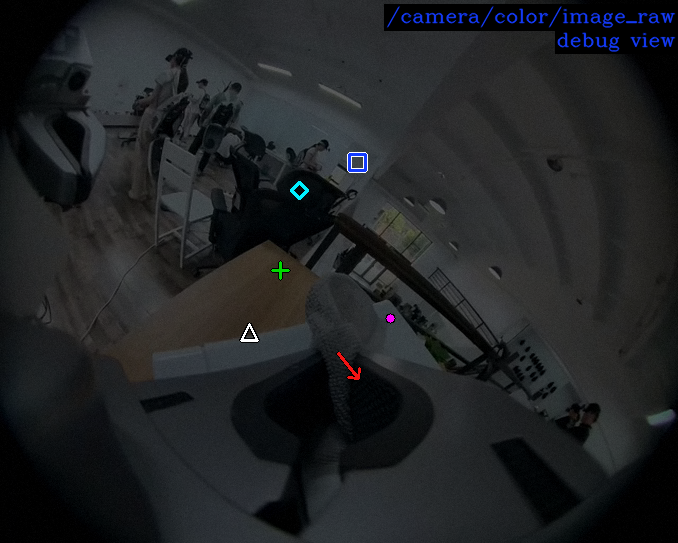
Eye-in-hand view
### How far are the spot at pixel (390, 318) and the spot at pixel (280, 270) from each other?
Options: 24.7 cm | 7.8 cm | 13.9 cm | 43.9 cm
43.9 cm

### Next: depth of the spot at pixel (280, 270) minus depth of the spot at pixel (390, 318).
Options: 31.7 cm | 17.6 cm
31.7 cm

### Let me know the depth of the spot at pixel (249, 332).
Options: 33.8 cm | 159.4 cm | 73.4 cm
33.8 cm

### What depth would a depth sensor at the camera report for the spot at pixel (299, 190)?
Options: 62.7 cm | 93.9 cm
62.7 cm

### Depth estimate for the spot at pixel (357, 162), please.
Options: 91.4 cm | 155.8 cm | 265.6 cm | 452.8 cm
452.8 cm

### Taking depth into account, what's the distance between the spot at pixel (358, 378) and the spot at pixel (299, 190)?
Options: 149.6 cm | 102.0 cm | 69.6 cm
69.6 cm

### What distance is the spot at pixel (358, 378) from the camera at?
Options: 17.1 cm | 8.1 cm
8.1 cm

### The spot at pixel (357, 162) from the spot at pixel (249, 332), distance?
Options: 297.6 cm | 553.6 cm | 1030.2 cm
553.6 cm

